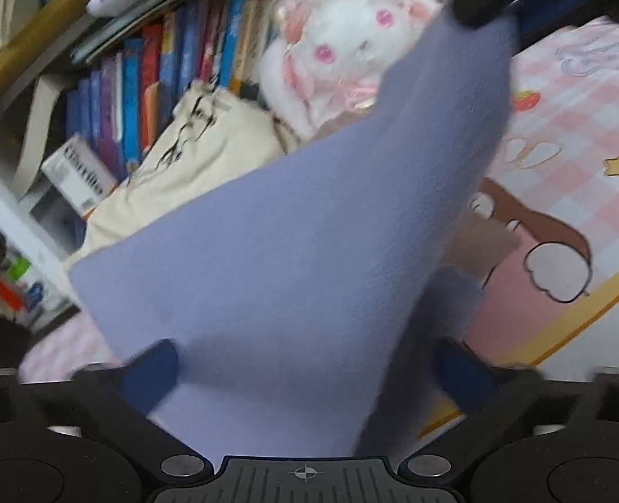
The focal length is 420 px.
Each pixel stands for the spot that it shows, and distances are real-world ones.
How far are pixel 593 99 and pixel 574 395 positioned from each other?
1.064 ft

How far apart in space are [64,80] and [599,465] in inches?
23.18

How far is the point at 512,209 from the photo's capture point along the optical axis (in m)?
0.251

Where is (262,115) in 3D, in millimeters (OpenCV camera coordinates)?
(-48, -140, 416)

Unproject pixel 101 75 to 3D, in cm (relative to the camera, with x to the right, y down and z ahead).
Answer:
(-26.4, -22.2, 45.4)

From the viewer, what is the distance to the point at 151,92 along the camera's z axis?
1.462 feet

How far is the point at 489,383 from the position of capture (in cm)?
9.9

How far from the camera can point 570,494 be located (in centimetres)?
4.7

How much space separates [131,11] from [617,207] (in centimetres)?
51.0

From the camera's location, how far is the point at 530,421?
7.6cm

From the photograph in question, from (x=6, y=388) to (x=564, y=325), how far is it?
223 mm

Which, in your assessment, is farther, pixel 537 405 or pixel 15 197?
pixel 15 197

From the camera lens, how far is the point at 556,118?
11.53 inches

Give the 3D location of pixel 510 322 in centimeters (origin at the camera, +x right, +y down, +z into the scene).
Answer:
(10.3, 3.7, 19.7)

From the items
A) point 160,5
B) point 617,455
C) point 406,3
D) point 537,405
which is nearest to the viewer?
point 617,455

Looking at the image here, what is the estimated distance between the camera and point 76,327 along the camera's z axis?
407 millimetres

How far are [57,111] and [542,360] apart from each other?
569mm

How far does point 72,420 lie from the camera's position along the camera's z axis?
0.077 meters

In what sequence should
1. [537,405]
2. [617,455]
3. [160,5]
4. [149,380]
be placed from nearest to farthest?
[617,455] < [537,405] < [149,380] < [160,5]

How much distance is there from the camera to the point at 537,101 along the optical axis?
32.1 centimetres

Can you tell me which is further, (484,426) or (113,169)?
(113,169)

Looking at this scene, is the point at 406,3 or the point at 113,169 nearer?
the point at 406,3

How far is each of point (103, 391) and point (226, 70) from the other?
43.3 cm
